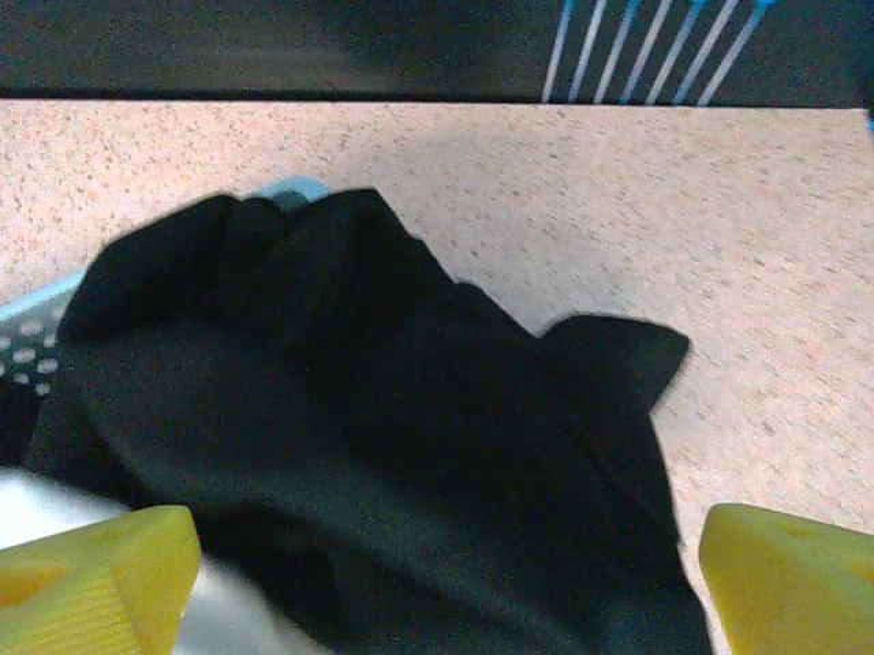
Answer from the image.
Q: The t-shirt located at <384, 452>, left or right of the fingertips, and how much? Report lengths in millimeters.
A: 14 mm left
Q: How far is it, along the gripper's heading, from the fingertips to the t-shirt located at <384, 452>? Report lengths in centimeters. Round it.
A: 3 cm
